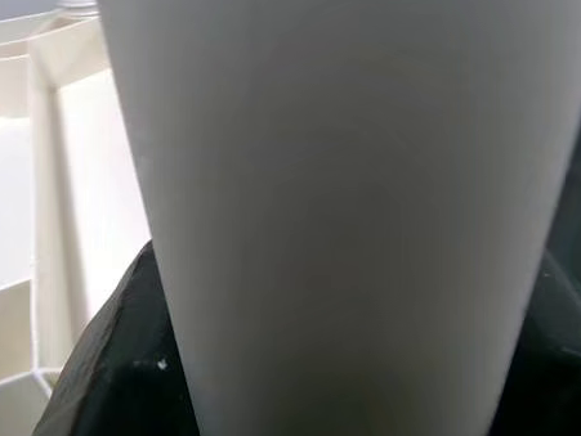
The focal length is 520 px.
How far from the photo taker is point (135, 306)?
65 millimetres

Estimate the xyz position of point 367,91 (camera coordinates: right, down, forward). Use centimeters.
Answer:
(0.7, -1.2, 4.9)

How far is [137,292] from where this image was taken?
67 millimetres

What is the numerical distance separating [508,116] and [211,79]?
3.0 cm

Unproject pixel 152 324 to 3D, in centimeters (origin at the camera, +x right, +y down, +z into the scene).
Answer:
(-1.6, 1.3, 6.2)

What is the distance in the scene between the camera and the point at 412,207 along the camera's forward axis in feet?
0.18

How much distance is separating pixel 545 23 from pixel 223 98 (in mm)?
32

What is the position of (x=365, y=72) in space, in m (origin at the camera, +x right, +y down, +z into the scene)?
(0.007, -0.014, 0.048)

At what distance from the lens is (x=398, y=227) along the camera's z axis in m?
0.06

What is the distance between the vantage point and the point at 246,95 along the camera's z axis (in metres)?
0.05

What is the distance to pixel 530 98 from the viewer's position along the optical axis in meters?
0.05

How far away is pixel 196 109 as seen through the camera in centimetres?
5.2

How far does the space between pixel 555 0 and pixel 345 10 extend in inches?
0.81

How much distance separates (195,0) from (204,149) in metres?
0.01

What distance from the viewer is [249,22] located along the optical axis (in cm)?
4.6

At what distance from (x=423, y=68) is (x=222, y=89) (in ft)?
0.06

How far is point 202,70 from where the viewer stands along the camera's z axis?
4.9 cm

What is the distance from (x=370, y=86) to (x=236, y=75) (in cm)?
1.3
